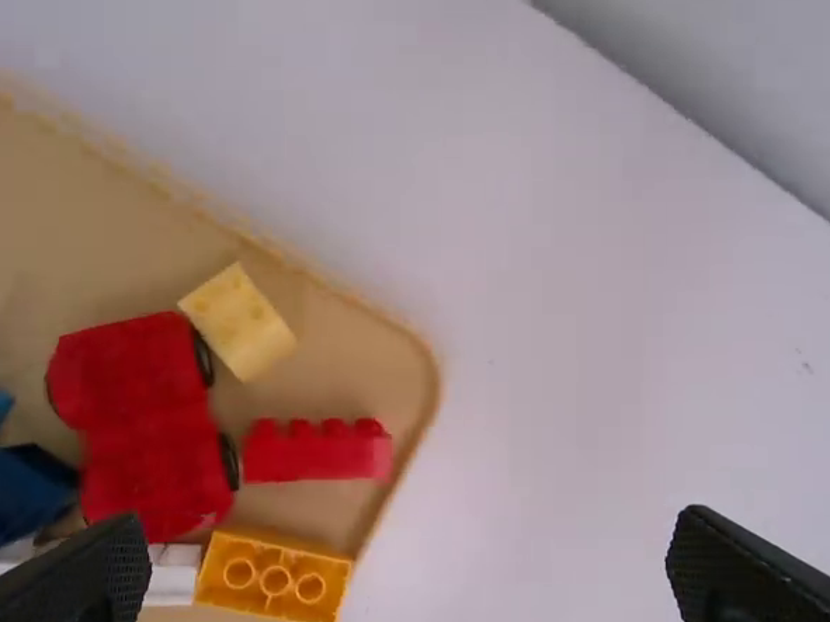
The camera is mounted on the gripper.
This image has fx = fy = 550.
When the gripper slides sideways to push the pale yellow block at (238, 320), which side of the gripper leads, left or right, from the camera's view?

Left

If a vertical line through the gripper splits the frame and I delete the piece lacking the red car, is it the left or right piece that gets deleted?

Right

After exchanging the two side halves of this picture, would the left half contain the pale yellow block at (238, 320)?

No

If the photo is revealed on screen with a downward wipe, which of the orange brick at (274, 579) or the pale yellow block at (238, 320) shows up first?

The pale yellow block

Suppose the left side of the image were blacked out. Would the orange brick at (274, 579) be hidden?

Yes

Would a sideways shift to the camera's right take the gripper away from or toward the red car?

Away from

